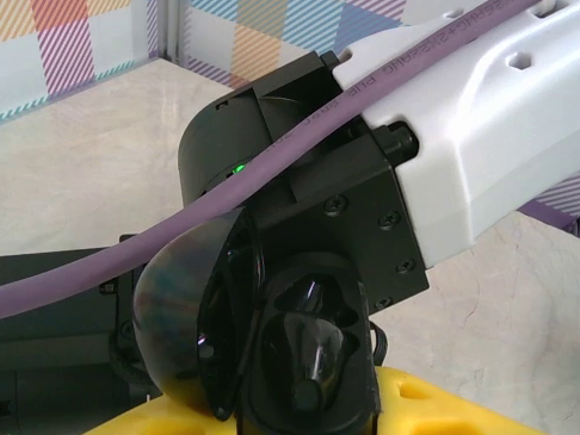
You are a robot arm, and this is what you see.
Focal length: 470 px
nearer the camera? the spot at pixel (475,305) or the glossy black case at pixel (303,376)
the glossy black case at pixel (303,376)
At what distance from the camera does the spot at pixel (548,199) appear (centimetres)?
69.0 centimetres
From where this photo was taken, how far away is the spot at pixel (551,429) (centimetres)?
39.3 centimetres
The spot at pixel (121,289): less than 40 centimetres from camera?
yes
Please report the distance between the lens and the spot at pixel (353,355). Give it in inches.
3.1 inches
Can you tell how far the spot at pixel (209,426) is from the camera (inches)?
2.8 inches
